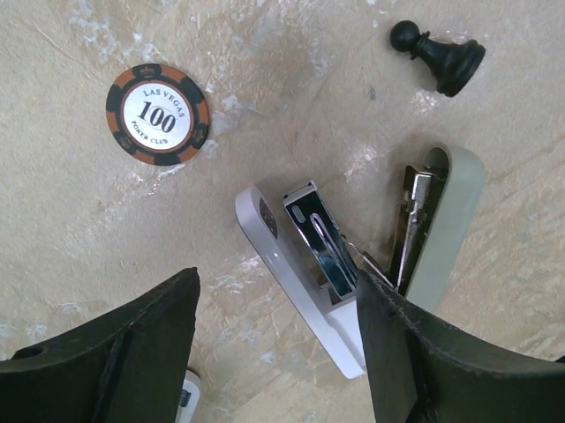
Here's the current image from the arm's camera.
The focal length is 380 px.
1. Depth to pixel (491, 269), please. Measure in cm. Round it.
19 cm.
2. Depth to pixel (188, 135), please. Measure in cm. Round it.
15 cm.
3. Depth to pixel (538, 185), please. Measure in cm. Round it.
17 cm.
4. Depth to pixel (44, 246), please. Measure in cm. Round it.
18 cm.
5. Depth to pixel (382, 18), please. Measure in cm. Round it.
14 cm.
6. Depth to pixel (529, 23), please. Measure in cm. Round it.
14 cm.
7. From the camera, how far is pixel (133, 382), in cm? Round it.
9 cm.
8. Report the point-to-point distance between pixel (188, 135) and pixel (491, 269). Measure in cm. Round it.
16 cm.
